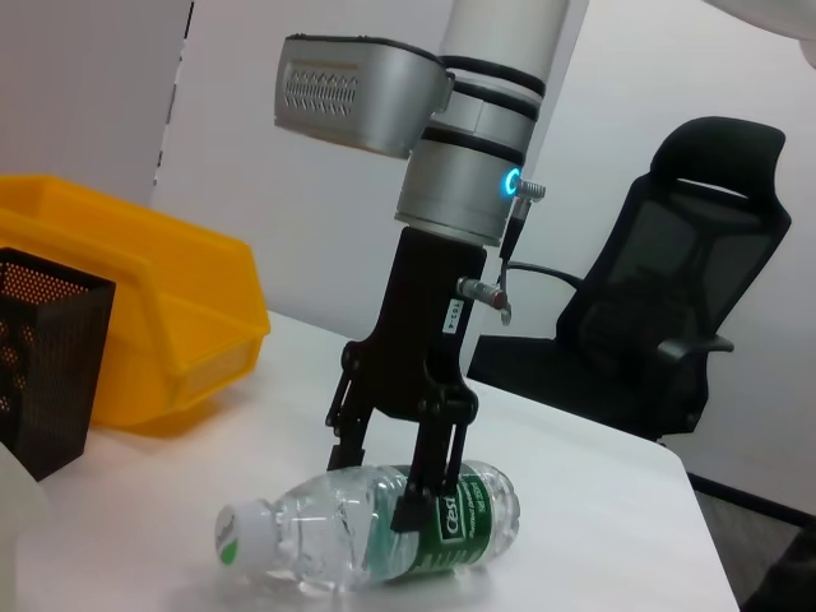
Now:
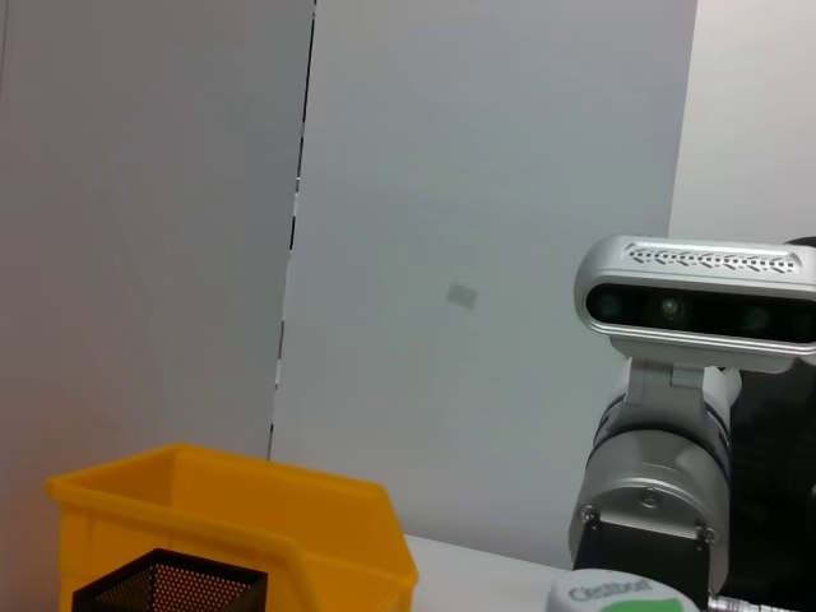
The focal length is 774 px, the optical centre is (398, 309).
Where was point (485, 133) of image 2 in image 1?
out of view
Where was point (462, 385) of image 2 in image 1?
[349, 180]
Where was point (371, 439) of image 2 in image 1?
[253, 219]
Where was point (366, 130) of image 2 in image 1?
out of view
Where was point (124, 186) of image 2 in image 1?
out of view
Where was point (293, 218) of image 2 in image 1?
out of view
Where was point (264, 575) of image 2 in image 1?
[111, 284]
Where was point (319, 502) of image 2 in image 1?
[184, 250]
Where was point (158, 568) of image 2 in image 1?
[8, 266]
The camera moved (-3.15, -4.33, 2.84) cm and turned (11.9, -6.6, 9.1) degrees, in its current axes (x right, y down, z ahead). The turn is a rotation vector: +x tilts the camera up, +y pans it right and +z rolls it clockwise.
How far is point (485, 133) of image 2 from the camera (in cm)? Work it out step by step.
Match in image 1: out of view, so can't triangulate
Depth: about 82.0 cm
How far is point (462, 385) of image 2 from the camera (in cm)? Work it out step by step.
Match in image 1: (349, 180)
Lens distortion: small
Corrected for the turn = (349, 180) rotated by (-11.9, 6.6, -9.1) degrees = (431, 344)
Disparity in y = 344 - 385 = -41 px
Pixels from centre = 344 - 309 = 35 px
Depth = (focal length * move down - pixels from centre * move ahead) / disparity = (774 * (-4.33) - 35 * 2.84) / (-41) = (-3351.42 - 99.4) / (-41) = -3450.82 / (-41) = 84.2 cm
